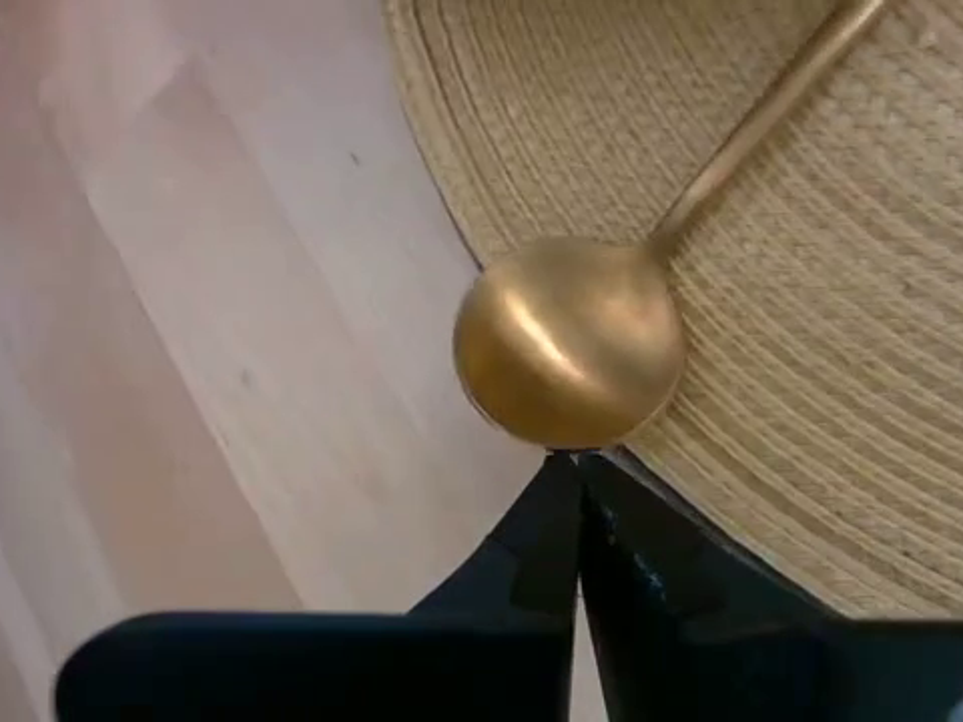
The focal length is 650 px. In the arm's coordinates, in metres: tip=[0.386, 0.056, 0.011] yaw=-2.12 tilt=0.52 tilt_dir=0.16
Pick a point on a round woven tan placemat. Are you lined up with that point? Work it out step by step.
Round woven tan placemat: pixel (907, 343)
Where the gripper would land: (595, 469)
Gap right in the image ~ 0.053 m
Gap up in the image ~ 0.022 m
Image right, in the arm's axes = (cos(yaw), sin(yaw)) = (cos(-2.12), sin(-2.12)) = (-0.522, -0.853)
Image up, in the arm's axes = (-sin(yaw), cos(yaw)) = (0.853, -0.522)
Move = gap right * image right + gap up * image up = 0.053 * (-0.522, -0.853) + 0.022 * (0.853, -0.522) = (-0.009, -0.057) m
New position = tip + move = (0.386, 0.056) + (-0.009, -0.057) = (0.377, -0.001) m
Distance to move = sqrt((-0.009)**2 + (-0.057)**2) = 0.058 m
Lined up (within 0.02 m)? 0.058 >= 0.02, so no
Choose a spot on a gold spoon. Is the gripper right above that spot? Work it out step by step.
Gold spoon: pixel (570, 345)
Where the gripper would land: (595, 469)
Gap right in the image ~ 0.002 m
Gap up in the image ~ 0.022 m
Image right, in the arm's axes = (cos(yaw), sin(yaw)) = (cos(-2.12), sin(-2.12)) = (-0.522, -0.853)
Image up, in the arm's axes = (-sin(yaw), cos(yaw)) = (0.853, -0.522)
Move = gap right * image right + gap up * image up = 0.002 * (-0.522, -0.853) + 0.022 * (0.853, -0.522) = (0.018, -0.013) m
New position = tip + move = (0.386, 0.056) + (0.018, -0.013) = (0.404, 0.043) m
Distance to move = sqrt(0.018**2 + (-0.013)**2) = 0.022 m
Lined up (within 0.02 m)? 0.022 >= 0.02, so no
